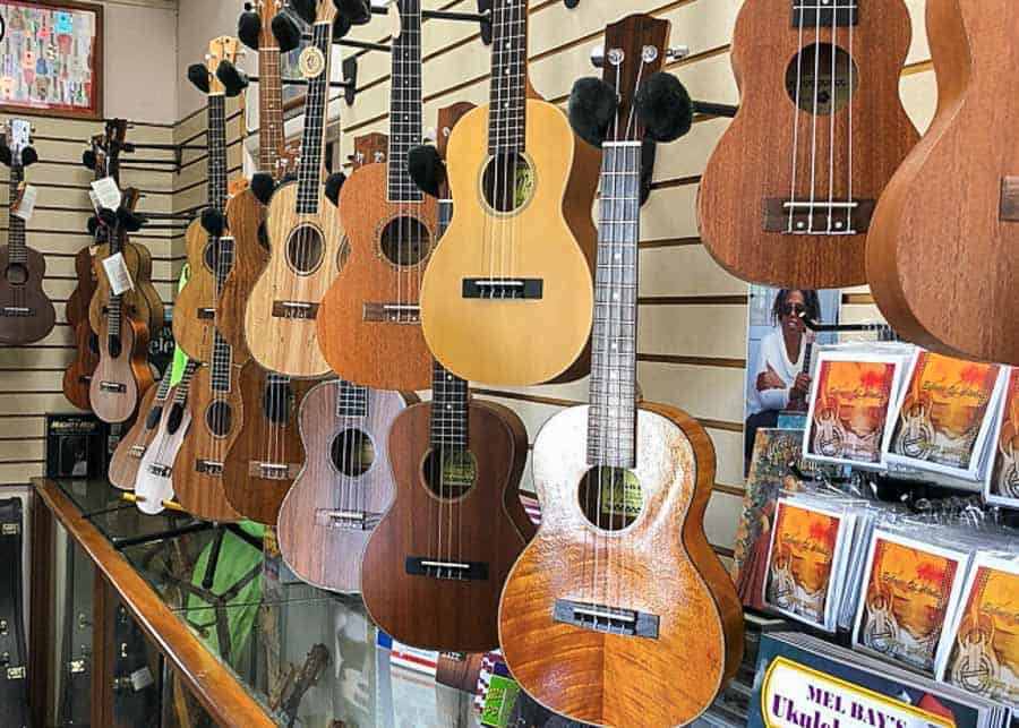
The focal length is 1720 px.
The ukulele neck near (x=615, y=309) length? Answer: 1.0 feet
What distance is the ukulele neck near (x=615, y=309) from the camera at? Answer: 5.4 feet
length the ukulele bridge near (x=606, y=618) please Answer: 0.3 feet
